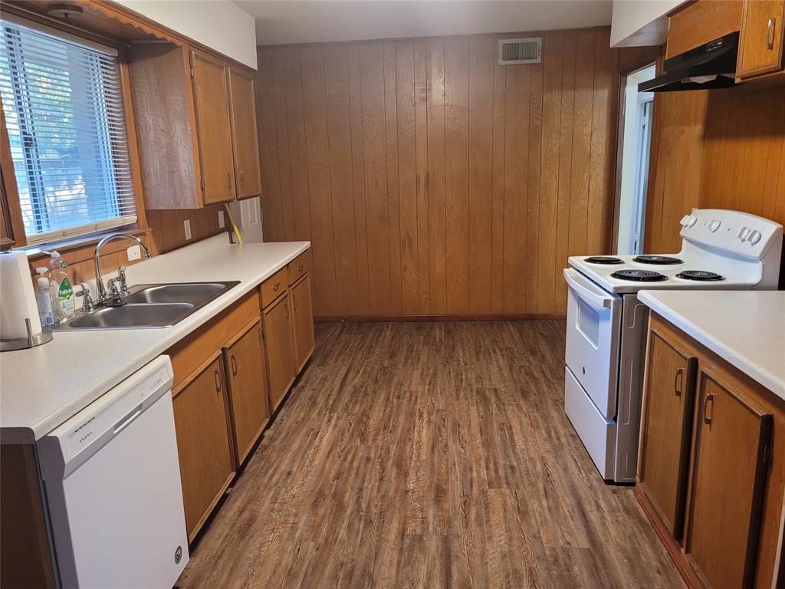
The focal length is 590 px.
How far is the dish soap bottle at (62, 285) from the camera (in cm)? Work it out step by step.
Edges: (55, 250), (65, 321)
True size ≈ 27.6 cm
Size in the image = √((65 − 55)² + (321 − 250)²) = 72 px
Depth = focal length × true size ÷ size in the image = 590 × 27.6 ÷ 72 = 226.2 cm
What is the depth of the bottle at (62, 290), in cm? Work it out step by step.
Edges: (55, 250), (66, 321)
True size ≈ 27.7 cm
Size in the image = √((66 − 55)² + (321 − 250)²) = 72 px
Depth = focal length × true size ÷ size in the image = 590 × 27.7 ÷ 72 = 227.0 cm
